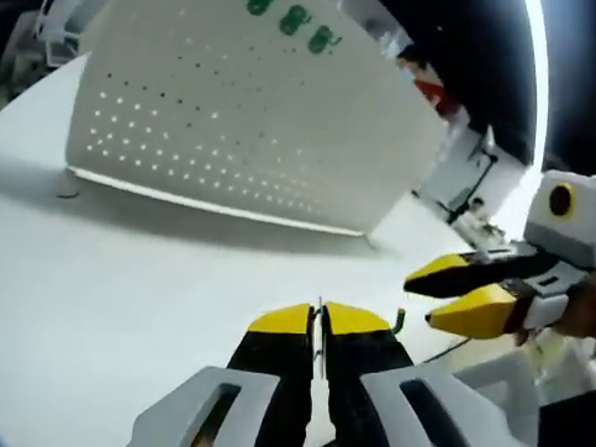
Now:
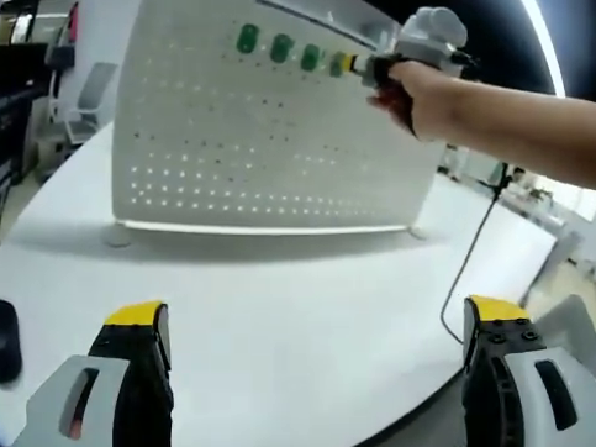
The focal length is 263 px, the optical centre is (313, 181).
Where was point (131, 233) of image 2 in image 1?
[80, 185]
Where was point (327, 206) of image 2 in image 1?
[290, 196]
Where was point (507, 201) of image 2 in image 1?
[460, 229]
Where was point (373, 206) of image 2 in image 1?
[336, 206]
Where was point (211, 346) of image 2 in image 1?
[146, 333]
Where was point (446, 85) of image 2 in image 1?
moved
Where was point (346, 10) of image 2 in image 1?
[357, 2]
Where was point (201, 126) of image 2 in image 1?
[180, 82]
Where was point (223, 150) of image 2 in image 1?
[199, 113]
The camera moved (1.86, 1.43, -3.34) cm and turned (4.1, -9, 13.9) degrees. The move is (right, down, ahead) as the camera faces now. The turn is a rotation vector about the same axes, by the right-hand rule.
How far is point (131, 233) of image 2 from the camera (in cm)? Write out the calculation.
Match in image 1: (80, 185)
Lens distortion: too large to triangulate
Estimated depth ≈ 33.4 cm
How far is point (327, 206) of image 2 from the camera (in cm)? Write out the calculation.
Match in image 1: (290, 196)
Lens distortion: small
With the camera's turn undone = (290, 196) rotated by (-4.1, 9, -13.9) degrees = (338, 215)
Shift in x = 338 − 327 = 11 px
Pixels from centre = 338 − 313 = 25 px
Depth = (focal length × move right − pixels from centre × move ahead) / shift = (263 × 1.86 − 25 × (-3.34)) / 11 = (489.18 − (-83.5)) / 11 = 572.68 / 11 = 52.1 cm
